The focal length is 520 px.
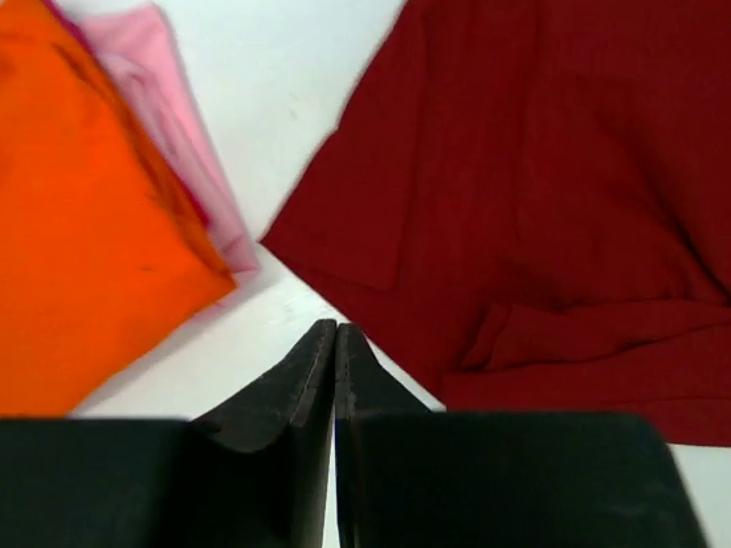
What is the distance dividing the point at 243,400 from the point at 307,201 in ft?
0.916

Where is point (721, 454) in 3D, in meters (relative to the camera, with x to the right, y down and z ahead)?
(0.234, 0.119, 0.341)

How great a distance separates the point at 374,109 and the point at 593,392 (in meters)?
0.235

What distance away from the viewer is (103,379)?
0.323m

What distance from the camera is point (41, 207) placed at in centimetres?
31.2

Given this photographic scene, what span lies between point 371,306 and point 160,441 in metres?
0.322

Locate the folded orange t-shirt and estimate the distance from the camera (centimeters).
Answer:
[57, 238], 31.0 centimeters

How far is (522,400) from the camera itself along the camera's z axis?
0.337 m

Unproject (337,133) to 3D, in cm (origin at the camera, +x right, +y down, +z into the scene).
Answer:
(-2.0, -9.6, 35.4)

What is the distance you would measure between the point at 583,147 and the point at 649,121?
4.3cm

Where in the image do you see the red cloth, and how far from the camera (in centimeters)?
(276, 233), 36.1 centimeters

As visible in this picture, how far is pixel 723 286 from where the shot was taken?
0.327 metres

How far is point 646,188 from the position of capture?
1.082 feet

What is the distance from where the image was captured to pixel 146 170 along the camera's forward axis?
303mm

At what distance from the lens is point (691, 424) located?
1.095ft

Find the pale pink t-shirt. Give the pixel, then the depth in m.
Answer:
(156, 65), 0.359 m

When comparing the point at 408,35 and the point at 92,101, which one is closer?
the point at 92,101

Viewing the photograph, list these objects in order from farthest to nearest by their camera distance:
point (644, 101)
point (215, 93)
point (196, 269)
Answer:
point (215, 93) → point (644, 101) → point (196, 269)

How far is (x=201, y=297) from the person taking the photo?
0.978ft

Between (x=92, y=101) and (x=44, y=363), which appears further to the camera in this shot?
(x=44, y=363)
